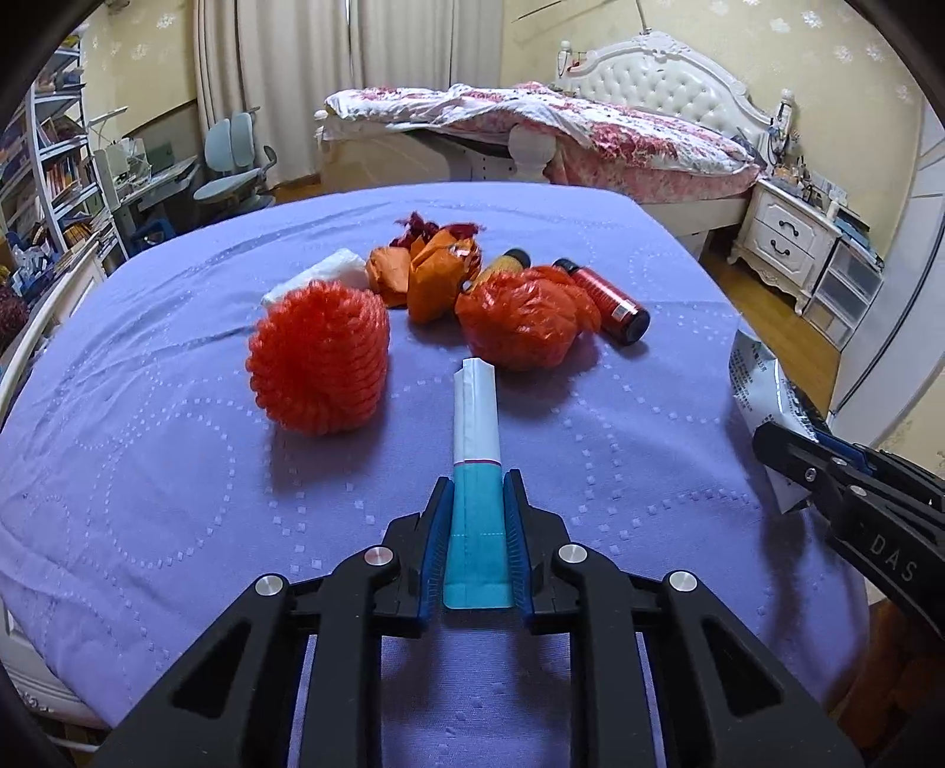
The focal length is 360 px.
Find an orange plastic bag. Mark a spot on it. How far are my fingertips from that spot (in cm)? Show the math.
Where the fingertips would meet: at (474, 492), depth ≈ 13.1 cm
Orange plastic bag: at (520, 321), depth ≈ 14.7 cm
Ahead = object depth - fingertip depth = 14.7 - 13.1 = 1.6 cm
Right of the fingertips ≈ 1.9 cm
Down from the fingertips ≈ -6.6 cm
Distance = √(ahead² + right² + down²) = √(1.6² + 1.9² + (-6.6)²) = 7.1 cm
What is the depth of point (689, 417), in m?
0.158
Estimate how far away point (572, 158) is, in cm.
61.6
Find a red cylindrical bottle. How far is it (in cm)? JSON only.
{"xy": [625, 318], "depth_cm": 17.8}
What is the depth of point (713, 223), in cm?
124.6
